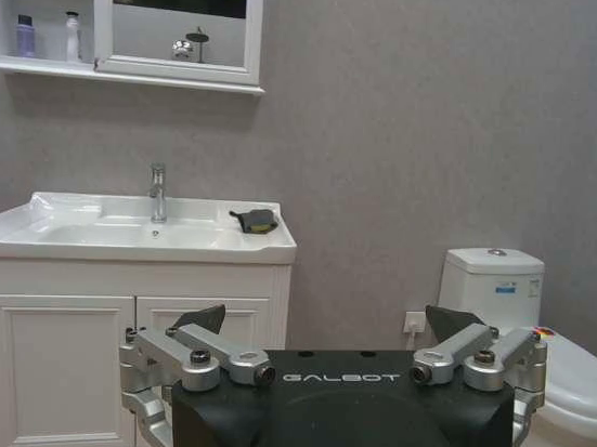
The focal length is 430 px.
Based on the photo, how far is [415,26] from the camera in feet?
4.821

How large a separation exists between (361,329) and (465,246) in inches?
21.12

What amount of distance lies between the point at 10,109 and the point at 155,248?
0.761 metres

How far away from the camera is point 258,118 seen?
4.766 ft

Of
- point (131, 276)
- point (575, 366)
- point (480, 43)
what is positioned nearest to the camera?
point (131, 276)

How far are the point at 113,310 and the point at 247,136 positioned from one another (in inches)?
28.17

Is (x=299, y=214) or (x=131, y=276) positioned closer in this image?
(x=131, y=276)

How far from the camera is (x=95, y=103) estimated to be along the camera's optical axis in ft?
4.451

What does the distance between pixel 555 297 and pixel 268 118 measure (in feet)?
4.756

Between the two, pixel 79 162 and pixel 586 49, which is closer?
pixel 79 162

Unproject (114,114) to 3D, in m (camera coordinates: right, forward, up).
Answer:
(-0.598, 1.373, 0.357)

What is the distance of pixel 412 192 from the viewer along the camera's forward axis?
1.605 meters

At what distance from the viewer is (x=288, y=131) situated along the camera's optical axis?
1.480m

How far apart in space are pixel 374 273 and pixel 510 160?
0.700 m

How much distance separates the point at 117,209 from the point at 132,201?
0.055 metres

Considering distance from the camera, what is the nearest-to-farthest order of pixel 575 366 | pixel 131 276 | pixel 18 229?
pixel 131 276
pixel 18 229
pixel 575 366

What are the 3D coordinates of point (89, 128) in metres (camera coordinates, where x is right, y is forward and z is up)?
(-0.678, 1.370, 0.310)

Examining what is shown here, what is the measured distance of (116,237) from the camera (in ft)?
4.345

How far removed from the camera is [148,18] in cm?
125.5

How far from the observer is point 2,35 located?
1216 mm

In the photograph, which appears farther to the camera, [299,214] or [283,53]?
[299,214]

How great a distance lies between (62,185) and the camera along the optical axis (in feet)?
4.577

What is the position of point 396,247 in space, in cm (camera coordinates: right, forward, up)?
(37.9, 164.3, -9.2)
